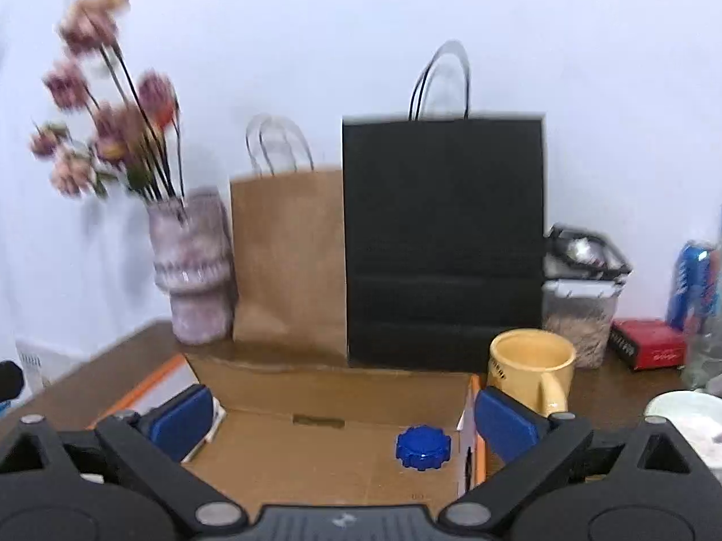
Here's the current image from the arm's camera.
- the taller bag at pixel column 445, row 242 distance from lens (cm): 51
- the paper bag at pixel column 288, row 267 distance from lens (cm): 63
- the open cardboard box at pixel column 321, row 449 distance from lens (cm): 41
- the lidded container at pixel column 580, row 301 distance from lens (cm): 48
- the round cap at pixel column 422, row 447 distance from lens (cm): 38
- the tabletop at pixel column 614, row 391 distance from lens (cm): 45
